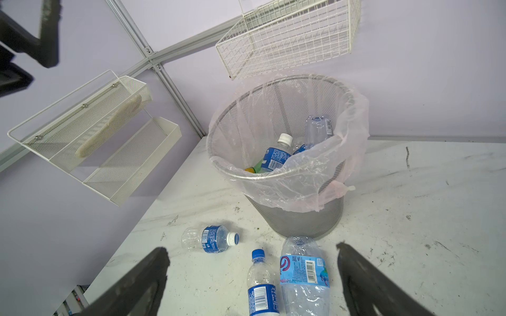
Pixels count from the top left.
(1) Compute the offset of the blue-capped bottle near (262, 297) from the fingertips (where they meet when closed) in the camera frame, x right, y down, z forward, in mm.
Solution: (25, 207, 241)
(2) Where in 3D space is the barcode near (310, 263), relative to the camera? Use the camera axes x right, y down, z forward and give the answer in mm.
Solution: (121, 210, 357)
